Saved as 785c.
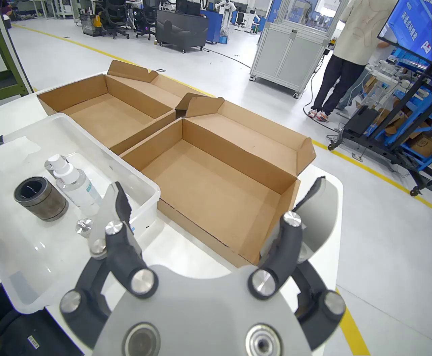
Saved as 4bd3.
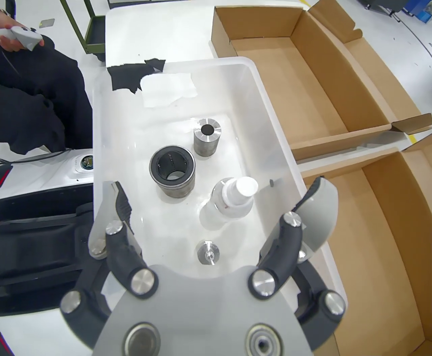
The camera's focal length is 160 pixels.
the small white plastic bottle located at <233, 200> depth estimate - 12cm
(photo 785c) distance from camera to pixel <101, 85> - 53cm
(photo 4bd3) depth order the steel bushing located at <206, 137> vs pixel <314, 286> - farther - The steel bushing located at <206, 137>
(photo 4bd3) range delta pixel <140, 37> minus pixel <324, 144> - 12cm
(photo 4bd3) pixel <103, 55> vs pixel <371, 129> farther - Pixel <103, 55>
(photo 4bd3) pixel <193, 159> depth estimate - 18cm
